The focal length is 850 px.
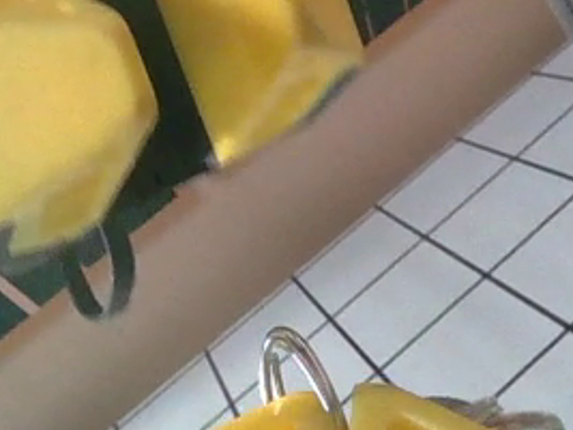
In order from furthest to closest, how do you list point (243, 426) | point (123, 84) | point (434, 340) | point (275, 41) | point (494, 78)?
point (494, 78), point (434, 340), point (275, 41), point (123, 84), point (243, 426)

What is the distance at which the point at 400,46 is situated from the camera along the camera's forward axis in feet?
2.686

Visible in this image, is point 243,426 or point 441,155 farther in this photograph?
point 441,155

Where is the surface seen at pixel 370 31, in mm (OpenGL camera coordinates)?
(81, 178, -808)

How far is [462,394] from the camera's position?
520 mm

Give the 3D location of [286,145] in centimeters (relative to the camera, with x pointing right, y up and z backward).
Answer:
(0.1, 6.8, -80.7)

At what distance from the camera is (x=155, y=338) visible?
0.814 metres

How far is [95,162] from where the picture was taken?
12.2cm

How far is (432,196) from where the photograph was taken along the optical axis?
2.408ft

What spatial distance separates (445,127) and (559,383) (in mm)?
415

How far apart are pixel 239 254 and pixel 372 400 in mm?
733

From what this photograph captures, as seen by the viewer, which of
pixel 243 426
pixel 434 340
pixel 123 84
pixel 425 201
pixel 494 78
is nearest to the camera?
pixel 243 426

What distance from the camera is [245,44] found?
0.480 feet

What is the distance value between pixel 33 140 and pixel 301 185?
0.702 m

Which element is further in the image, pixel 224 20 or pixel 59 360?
pixel 59 360

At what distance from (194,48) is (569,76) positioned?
65.0 cm

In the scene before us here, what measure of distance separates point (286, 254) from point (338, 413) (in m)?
0.746

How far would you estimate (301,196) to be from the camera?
2.701ft

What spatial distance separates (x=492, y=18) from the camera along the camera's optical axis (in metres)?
0.837

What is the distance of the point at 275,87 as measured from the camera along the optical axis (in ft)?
0.474

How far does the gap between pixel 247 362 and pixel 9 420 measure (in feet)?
0.788

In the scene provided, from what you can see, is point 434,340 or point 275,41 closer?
point 275,41

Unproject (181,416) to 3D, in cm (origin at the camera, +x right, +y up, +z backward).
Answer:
(-8.4, -16.1, -71.3)
